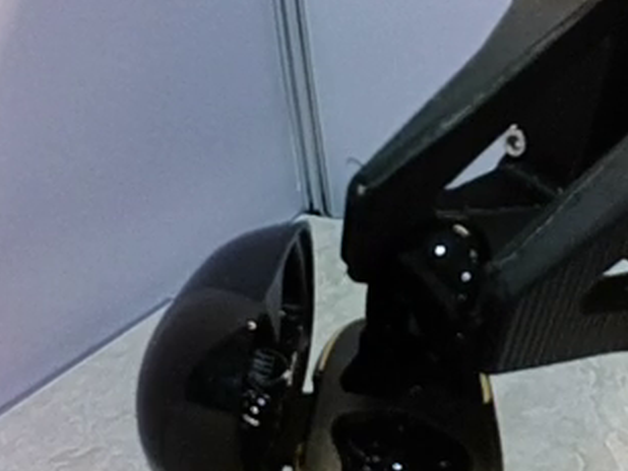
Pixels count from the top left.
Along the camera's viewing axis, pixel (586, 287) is 80 millimetres out.
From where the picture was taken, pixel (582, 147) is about 129 millimetres away.
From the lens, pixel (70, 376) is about 680 millimetres away.
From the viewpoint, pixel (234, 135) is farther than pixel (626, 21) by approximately 782 millimetres.
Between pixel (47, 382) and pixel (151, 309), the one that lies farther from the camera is pixel (151, 309).
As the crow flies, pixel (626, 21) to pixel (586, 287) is 61 millimetres.
